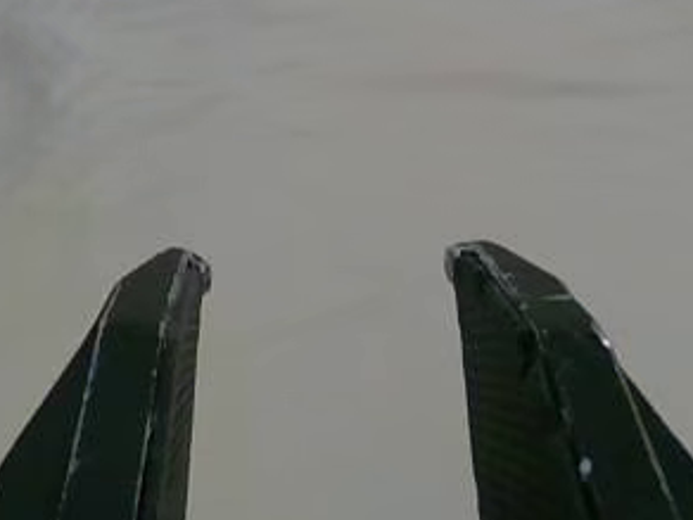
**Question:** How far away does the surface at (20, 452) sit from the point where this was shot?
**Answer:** 7.5 centimeters

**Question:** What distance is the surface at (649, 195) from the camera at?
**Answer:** 34.6 centimeters

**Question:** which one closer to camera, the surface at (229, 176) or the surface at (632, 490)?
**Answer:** the surface at (632, 490)

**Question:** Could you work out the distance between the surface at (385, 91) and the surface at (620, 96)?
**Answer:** 9.1 centimeters

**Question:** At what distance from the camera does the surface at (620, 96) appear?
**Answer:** 37.9 centimeters

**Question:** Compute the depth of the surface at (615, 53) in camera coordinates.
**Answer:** 39.6 centimeters

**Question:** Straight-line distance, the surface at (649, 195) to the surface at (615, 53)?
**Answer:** 7.9 centimeters

